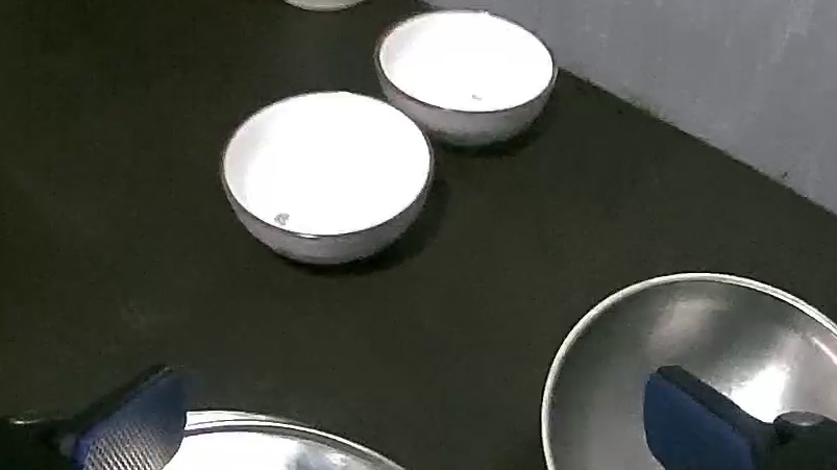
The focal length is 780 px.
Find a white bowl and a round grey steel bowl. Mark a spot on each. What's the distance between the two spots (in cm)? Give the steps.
White bowl: pixel (322, 174), depth ≈ 33.8 cm
Round grey steel bowl: pixel (739, 335), depth ≈ 26.5 cm
Offset in the image plane ≈ 17.0 cm
Depth offset = 33.8 − 26.5 = 7.3 cm
Distance = √(offset in the image plane² + depth offset²) = √(17.0² + 7.3²) = 18.5 cm
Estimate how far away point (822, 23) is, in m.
0.319
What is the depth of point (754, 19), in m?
0.343
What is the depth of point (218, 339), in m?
0.298
